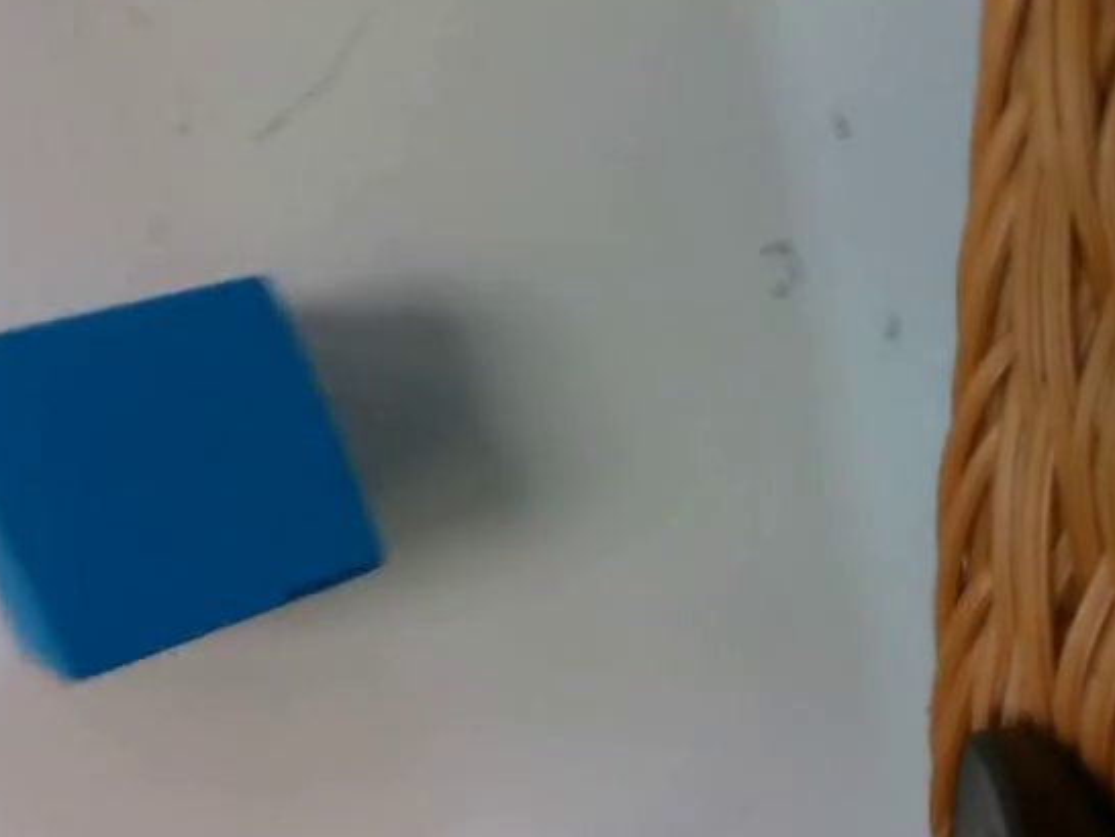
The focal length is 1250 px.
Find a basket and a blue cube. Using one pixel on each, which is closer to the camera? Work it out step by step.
Basket: at (1109, 392), depth: about 8.2 cm
Blue cube: at (170, 472), depth: about 19.0 cm
Depths: 8.2 < 19.0
Closer: basket
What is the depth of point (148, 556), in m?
0.19
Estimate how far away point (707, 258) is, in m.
0.31
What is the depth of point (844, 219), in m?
0.34
